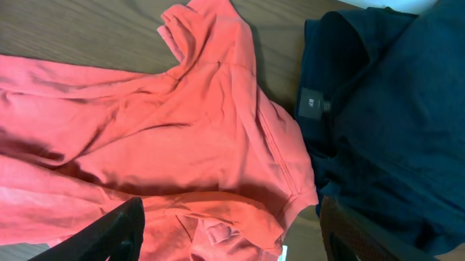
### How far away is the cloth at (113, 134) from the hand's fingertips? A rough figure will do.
283 mm.

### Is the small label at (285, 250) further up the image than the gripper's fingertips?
No.

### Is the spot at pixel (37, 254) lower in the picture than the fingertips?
Yes.

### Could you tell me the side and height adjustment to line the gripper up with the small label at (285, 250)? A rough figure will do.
Right: 71 mm, down: 199 mm.

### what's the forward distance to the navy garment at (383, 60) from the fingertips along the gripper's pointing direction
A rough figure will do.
212 mm.

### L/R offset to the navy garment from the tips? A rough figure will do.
Right: 178 mm.

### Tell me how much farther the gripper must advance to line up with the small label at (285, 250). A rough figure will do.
141 mm.

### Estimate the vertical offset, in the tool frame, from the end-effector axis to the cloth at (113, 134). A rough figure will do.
Down: 70 mm.

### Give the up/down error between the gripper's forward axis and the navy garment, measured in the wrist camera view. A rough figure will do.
Up: 31 mm.

